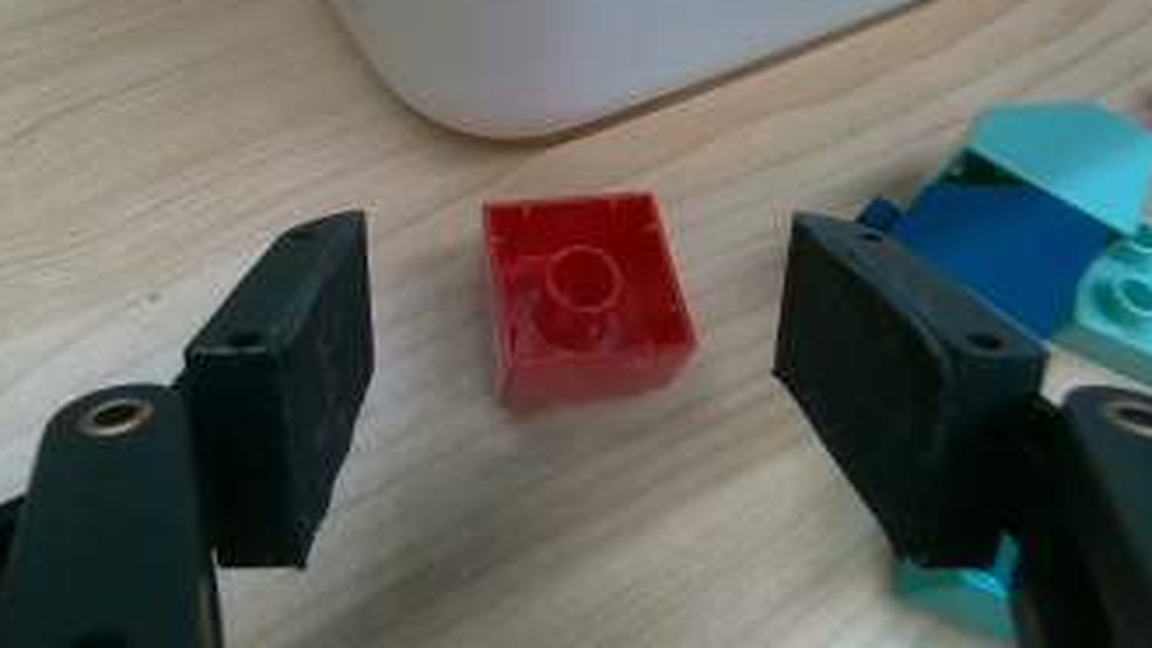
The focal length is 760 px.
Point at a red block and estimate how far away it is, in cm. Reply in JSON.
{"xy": [583, 285], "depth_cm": 13.9}
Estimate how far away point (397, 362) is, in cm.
14.2
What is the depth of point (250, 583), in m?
0.120
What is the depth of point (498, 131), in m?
0.157
